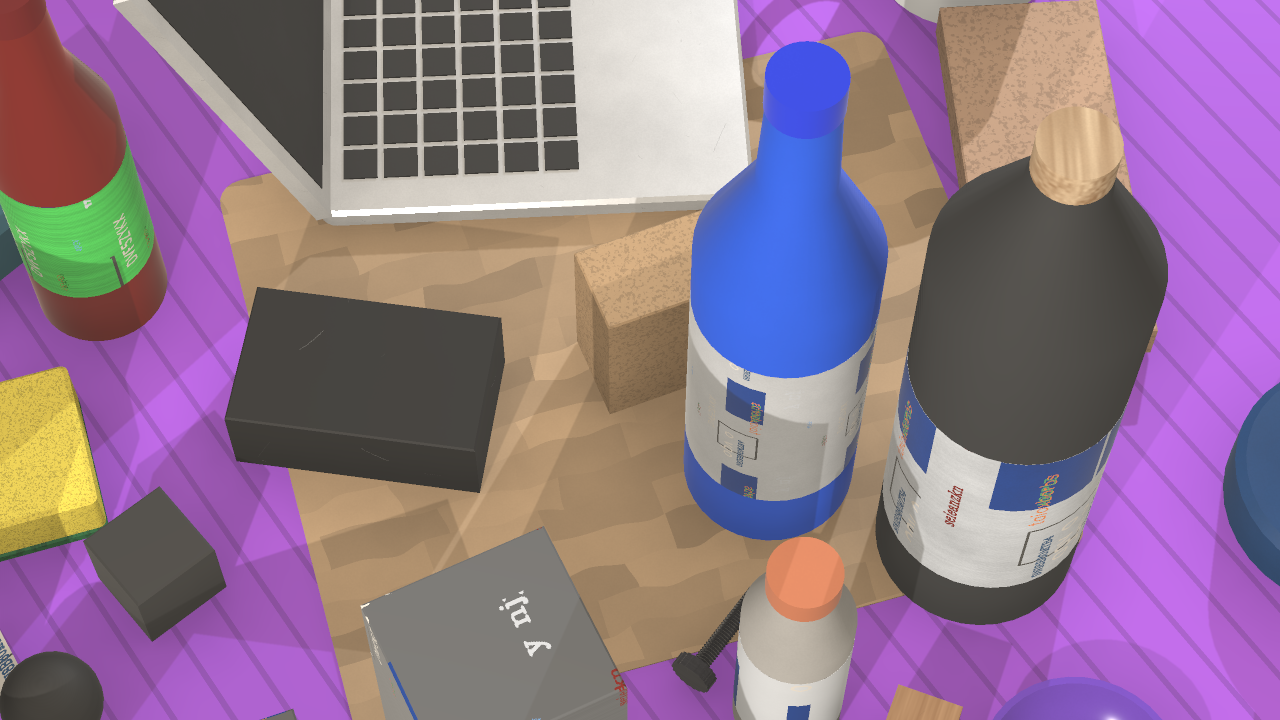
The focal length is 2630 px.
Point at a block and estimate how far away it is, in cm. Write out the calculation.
Pixel: (155, 563)
Edge pixels: (120, 514), (191, 611)
Apparent size = √((191 − 120)² + (611 − 514)²) = 120 px
True size ≈ 5.3 cm
Depth = focal length × true size / apparent size = 2630 × 5.3 / 120 = 116.2 cm
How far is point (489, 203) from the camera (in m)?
1.236
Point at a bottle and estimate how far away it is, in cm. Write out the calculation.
Pixel: (1018, 374)
Edge pixels: (910, 337), (1130, 392)
Apparent size = √((1130 − 910)² + (392 − 337)²) = 227 px
True size ≈ 8.5 cm
Depth = focal length × true size / apparent size = 2630 × 8.5 / 227 = 98.5 cm
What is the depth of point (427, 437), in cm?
114.2
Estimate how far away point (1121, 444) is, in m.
1.190
